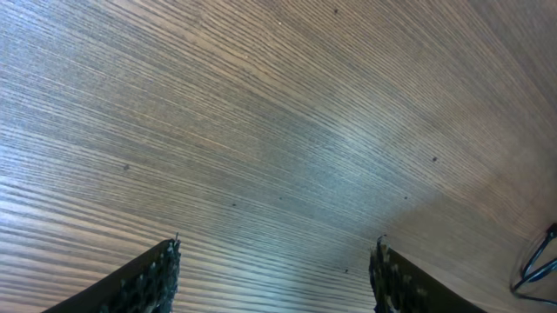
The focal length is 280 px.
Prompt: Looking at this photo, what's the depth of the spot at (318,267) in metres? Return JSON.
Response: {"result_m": 0.290}

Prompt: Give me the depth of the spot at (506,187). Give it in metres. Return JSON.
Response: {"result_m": 0.357}

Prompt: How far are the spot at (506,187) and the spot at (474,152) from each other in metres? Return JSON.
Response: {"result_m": 0.095}

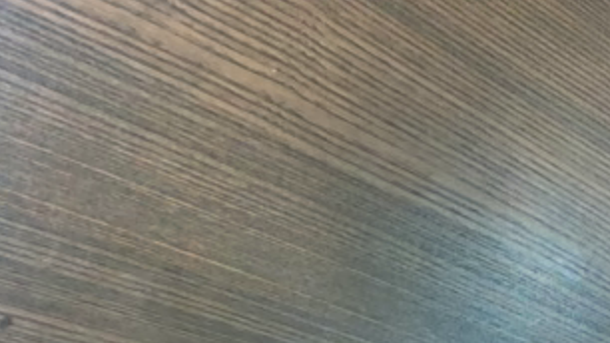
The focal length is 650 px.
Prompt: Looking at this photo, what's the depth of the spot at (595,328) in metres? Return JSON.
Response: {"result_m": 0.266}

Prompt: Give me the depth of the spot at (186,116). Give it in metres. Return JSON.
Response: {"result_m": 0.208}

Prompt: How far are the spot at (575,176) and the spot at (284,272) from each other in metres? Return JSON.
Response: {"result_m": 0.121}

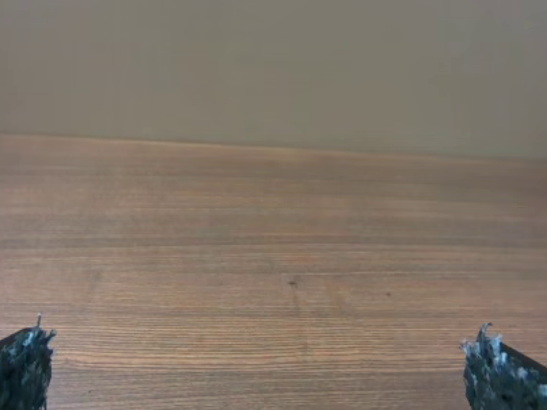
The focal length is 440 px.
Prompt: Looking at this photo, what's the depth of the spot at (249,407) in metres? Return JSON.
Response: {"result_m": 0.275}

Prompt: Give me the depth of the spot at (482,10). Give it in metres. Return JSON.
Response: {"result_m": 0.562}

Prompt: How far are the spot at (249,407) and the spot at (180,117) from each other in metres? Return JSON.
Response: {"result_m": 0.424}

